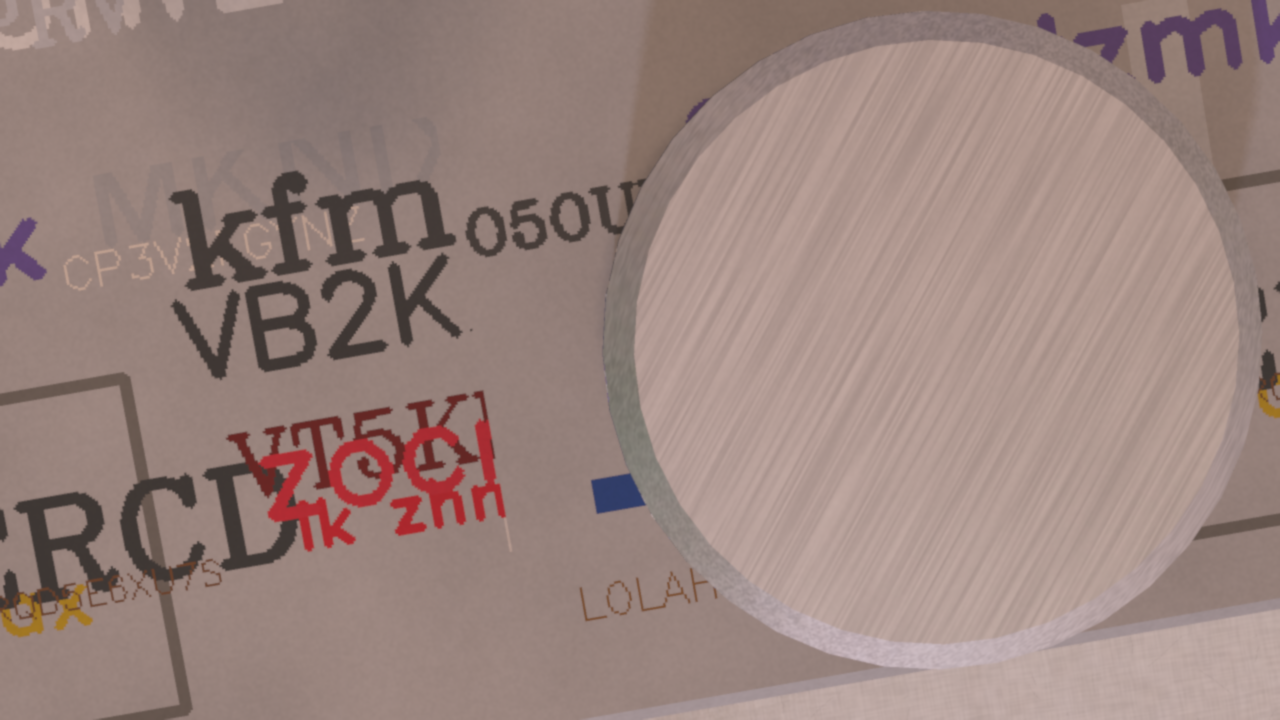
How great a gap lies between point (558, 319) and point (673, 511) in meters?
0.04

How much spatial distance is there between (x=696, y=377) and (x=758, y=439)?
1.1 cm

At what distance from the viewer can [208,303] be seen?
0.33 m

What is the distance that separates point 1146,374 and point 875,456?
0.118ft

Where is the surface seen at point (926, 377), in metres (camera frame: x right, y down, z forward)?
(0.036, 0.002, 0.296)

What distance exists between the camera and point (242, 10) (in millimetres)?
328

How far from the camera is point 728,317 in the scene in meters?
0.30

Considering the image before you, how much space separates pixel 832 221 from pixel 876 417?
0.084 ft

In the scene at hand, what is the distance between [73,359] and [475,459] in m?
0.06

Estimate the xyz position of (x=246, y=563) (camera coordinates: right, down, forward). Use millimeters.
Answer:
(-56, 29, 333)

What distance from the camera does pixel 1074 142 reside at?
29.4 cm

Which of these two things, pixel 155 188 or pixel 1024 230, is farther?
pixel 155 188

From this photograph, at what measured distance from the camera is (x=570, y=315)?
33.1 cm

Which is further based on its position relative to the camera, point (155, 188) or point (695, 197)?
point (155, 188)

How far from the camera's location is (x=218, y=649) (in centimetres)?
33.3

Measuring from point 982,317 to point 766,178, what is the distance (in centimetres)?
3.3

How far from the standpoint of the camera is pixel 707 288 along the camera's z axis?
295 millimetres

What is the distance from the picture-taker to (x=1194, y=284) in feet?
0.97

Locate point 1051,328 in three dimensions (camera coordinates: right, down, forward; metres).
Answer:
(0.052, -0.004, 0.296)

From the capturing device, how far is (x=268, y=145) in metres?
0.33
